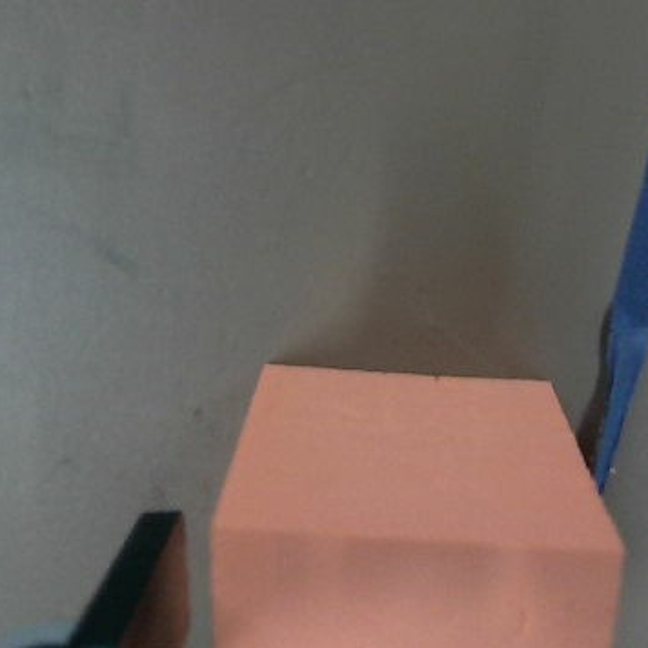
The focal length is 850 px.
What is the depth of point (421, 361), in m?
0.181
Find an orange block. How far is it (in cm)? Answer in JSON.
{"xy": [405, 514], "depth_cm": 12.9}
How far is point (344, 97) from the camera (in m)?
0.167
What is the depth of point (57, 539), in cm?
19.1
